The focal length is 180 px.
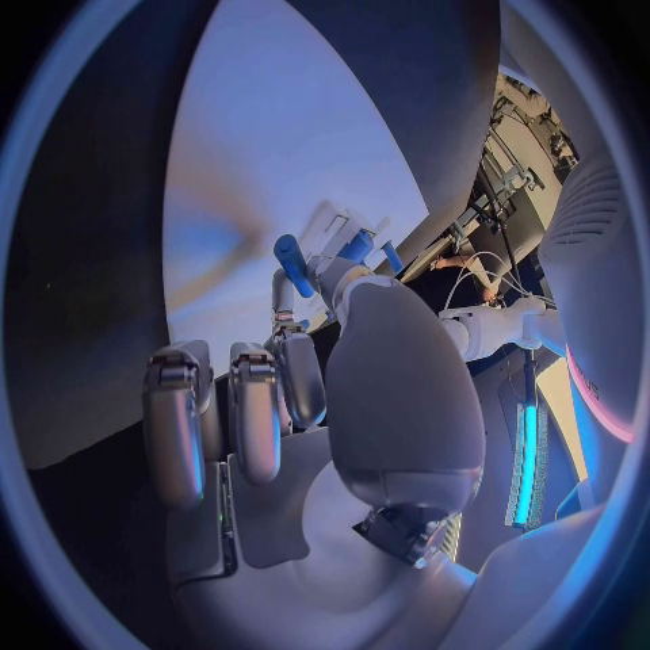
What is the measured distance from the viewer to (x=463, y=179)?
26.2 cm

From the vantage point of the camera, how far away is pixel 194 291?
0.400ft

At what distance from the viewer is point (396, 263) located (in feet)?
0.87

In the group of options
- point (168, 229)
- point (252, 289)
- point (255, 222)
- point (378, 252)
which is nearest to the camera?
point (168, 229)

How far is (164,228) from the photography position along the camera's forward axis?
2.78 inches

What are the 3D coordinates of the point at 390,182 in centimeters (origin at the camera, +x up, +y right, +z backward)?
(11.7, 7.2, -15.7)

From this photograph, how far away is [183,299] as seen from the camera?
0.12 meters

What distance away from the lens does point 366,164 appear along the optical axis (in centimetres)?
12.2

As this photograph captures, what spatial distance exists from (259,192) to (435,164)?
8.86 inches

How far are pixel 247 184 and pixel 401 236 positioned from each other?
304 mm

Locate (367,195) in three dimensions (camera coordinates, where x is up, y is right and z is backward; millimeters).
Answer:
(100, 46, -156)

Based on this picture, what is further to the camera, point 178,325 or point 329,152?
point 178,325

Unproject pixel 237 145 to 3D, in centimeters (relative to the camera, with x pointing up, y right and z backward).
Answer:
(6.8, -3.9, -6.5)

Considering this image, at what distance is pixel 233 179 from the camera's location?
0.257ft

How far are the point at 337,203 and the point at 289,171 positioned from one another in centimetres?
5.9

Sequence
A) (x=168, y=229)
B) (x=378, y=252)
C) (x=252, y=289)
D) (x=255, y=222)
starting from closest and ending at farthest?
(x=168, y=229)
(x=255, y=222)
(x=252, y=289)
(x=378, y=252)

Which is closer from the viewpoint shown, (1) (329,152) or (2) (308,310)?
(1) (329,152)

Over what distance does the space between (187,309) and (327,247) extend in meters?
0.14

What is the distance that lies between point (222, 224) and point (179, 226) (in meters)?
0.03

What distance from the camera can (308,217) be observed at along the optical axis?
138mm

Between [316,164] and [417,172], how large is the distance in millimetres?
150

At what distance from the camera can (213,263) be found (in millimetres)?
114

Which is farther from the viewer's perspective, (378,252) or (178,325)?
(378,252)
